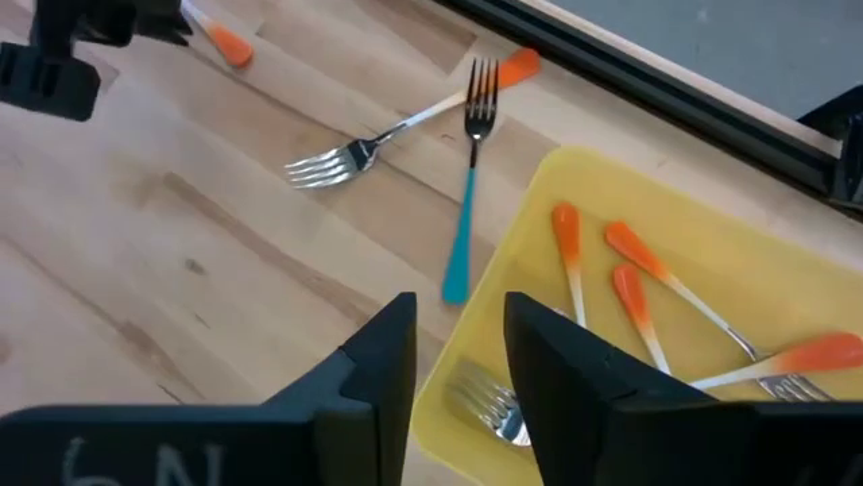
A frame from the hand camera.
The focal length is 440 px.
### Which of the teal-handled fork at <480, 103> or the orange-handled fork at <789, 386> would a wiper moving upward from the image's bottom border reach sooner?
the orange-handled fork

### If some code reports x(the orange-handled fork at <789, 386>) < x(the teal-handled fork at <480, 103>) for this photo, which way across the image, right or left, does its x-axis run?
left

### Pushing a blind up over this picture from the bottom, which disappears first: the teal-handled fork at <480, 103> or the orange-handled fork at <789, 386>?
the orange-handled fork

### Turned upside down by a half turn, would the image show the yellow tray at <780, 292> in its left half?
yes

